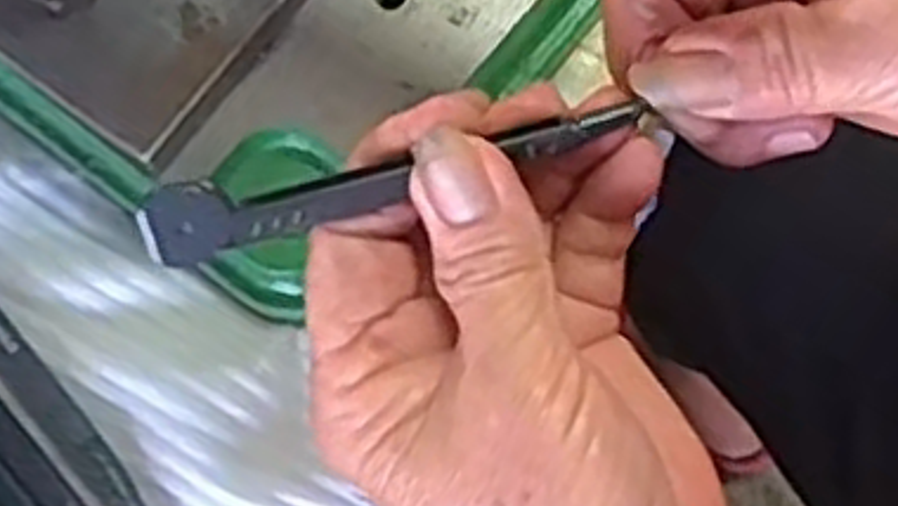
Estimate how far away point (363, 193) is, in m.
0.270
